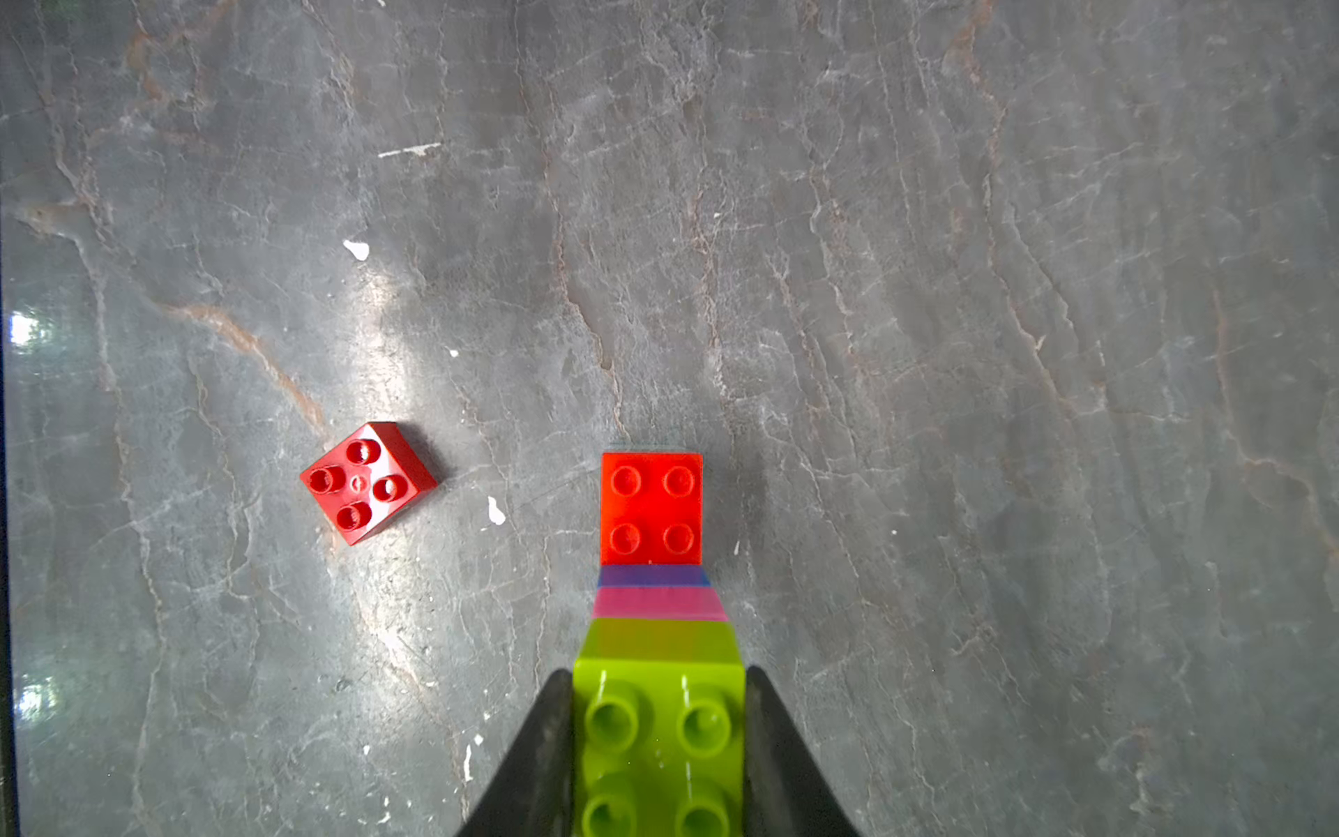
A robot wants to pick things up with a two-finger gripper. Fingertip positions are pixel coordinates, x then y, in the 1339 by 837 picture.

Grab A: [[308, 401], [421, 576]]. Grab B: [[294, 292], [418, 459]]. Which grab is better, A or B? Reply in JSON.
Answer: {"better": "A", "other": "finger_hits_object"}

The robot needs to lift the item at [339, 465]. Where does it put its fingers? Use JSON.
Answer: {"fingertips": [[321, 523], [434, 436]]}

